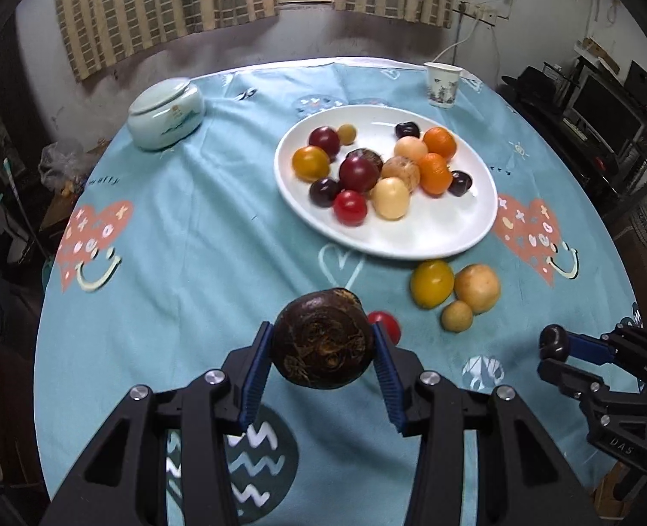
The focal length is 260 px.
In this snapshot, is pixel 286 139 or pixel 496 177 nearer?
pixel 286 139

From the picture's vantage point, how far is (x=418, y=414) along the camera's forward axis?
0.066 metres

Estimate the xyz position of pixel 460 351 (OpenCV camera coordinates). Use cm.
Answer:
(12.0, 7.7, 20.0)

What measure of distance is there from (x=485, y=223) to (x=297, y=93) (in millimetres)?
380

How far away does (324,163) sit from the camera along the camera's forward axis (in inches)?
10.27

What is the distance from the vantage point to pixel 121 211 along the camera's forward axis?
0.265 m

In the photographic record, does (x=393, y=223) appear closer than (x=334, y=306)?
No

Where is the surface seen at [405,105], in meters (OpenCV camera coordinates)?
(0.146, -0.277, 0.390)

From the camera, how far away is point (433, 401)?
0.066 metres

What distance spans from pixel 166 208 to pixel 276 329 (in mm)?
248

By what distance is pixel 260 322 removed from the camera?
0.210 m

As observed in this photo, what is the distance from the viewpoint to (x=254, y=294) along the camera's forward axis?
22.3 centimetres

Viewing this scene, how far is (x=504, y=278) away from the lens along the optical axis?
0.232 metres

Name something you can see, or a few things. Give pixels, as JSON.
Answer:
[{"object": "brown water chestnut", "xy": [322, 338]}]

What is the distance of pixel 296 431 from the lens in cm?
16.8

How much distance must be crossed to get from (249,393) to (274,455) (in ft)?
0.424

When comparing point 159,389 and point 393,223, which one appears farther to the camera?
point 393,223
